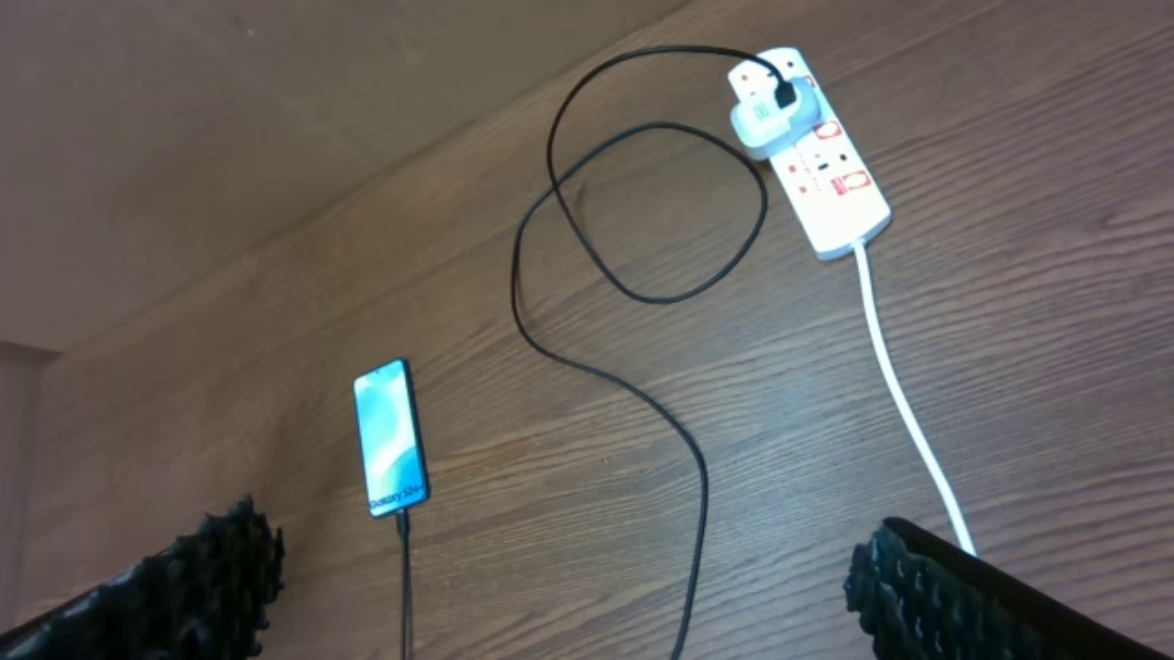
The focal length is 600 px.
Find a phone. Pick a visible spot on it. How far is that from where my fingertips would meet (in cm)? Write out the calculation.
Where the fingertips would meet: at (580, 545), depth: about 9.5 cm
Phone: at (386, 400), depth: about 65.2 cm
Ahead = object depth - fingertip depth = 65.2 - 9.5 = 55.7 cm
Right of the fingertips: about -21.4 cm
Down from the fingertips: about 4.6 cm
Straight-line distance = sqrt(ahead^2 + right^2 + down^2) = sqrt(55.7^2 + (-21.4)^2 + 4.6^2) = 59.8 cm
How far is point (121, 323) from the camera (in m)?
0.918
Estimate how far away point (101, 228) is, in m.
0.737
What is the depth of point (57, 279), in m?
0.802
